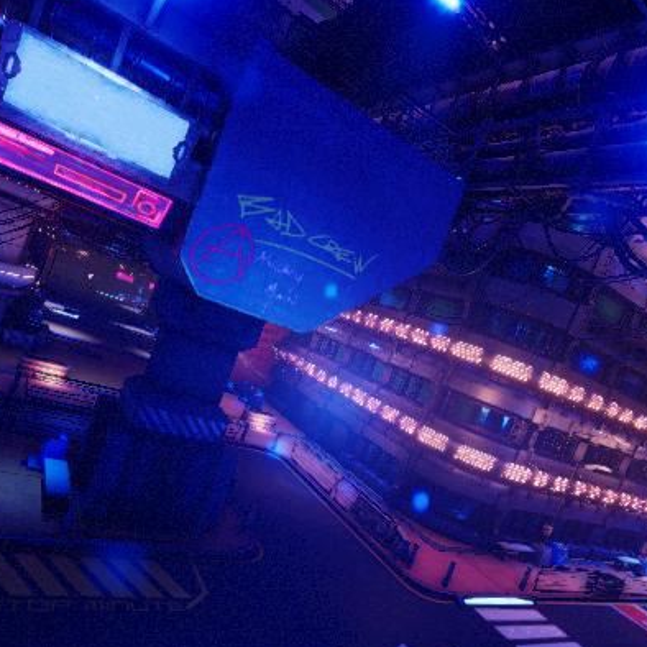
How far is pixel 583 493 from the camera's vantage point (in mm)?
26816

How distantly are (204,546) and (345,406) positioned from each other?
18.7 m

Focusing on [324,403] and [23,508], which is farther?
[324,403]

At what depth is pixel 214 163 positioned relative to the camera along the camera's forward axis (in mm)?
13273

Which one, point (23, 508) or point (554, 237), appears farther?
point (554, 237)

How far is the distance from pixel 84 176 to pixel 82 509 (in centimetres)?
946

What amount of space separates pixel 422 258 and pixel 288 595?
1108cm

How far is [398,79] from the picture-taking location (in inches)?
923

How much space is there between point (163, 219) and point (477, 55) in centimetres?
1343

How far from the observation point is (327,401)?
1400 inches

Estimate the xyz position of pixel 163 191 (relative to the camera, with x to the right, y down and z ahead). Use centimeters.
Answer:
(-369, -300, 1317)

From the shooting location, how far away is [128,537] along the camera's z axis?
15061mm

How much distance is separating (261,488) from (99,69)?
17370mm

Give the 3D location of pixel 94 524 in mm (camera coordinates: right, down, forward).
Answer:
(-6607, 5931, 15367)

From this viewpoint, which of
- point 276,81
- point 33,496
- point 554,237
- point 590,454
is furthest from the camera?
point 590,454

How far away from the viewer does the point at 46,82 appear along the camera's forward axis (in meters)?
11.6

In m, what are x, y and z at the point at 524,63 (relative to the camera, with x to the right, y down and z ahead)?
(6.91, -8.71, 18.39)

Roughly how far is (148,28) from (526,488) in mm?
24497

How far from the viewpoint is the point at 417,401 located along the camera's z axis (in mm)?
28719

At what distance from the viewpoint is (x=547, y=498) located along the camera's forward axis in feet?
87.8

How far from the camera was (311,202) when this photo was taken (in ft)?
47.6

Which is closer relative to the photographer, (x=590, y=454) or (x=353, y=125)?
(x=353, y=125)

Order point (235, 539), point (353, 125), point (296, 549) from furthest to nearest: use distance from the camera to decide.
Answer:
point (296, 549) → point (235, 539) → point (353, 125)
